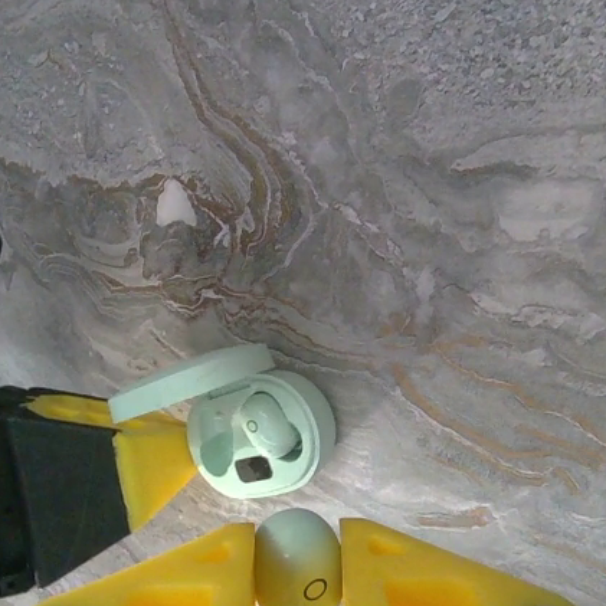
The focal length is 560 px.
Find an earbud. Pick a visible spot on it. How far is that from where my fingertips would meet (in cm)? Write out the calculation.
Where the fingertips would meet: at (299, 550), depth ≈ 9.3 cm
Earbud: at (269, 431), depth ≈ 18.1 cm
Forward = object depth - fingertip depth = 18.1 - 9.3 = 8.8 cm
Right of the fingertips ≈ -0.8 cm
Down from the fingertips ≈ -0.5 cm
Straight-line distance = √(forward² + right² + down²) = √(8.8² + (-0.8)² + (-0.5)²) = 8.9 cm
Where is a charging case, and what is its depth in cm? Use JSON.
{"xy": [222, 379], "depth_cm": 16.2}
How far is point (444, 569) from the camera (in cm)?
7.3
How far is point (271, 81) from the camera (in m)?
0.181
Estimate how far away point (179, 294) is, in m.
0.222
